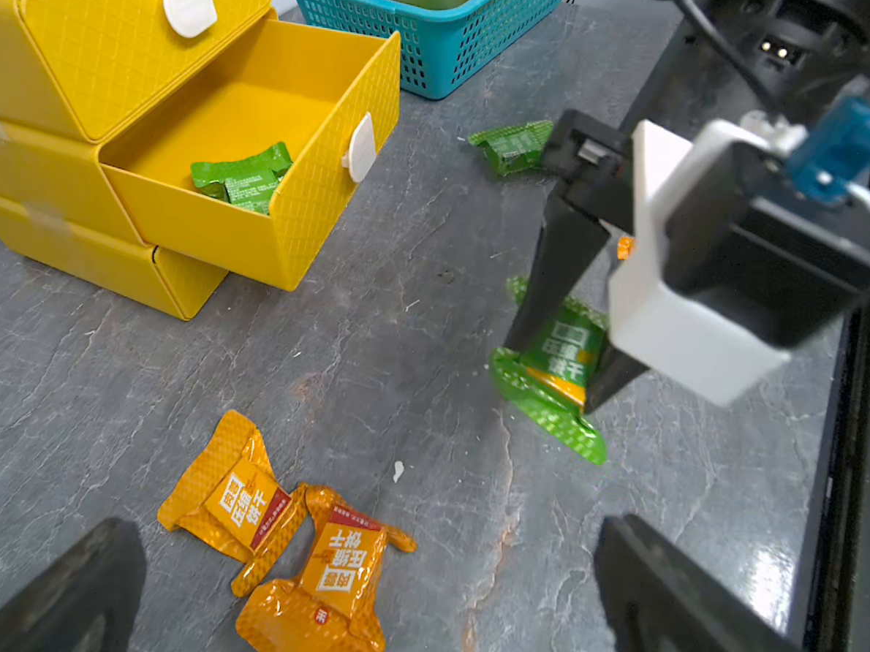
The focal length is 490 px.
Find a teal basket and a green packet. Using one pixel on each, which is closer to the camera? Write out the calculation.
Teal basket: pixel (452, 42), depth ~ 48.1 cm
Green packet: pixel (544, 377), depth ~ 21.4 cm
Compare the depths: 21.4 < 48.1
Answer: green packet
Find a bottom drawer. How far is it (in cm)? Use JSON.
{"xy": [159, 277], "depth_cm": 33.3}
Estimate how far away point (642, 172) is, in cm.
13.4
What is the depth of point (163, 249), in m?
0.32
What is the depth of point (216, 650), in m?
0.24
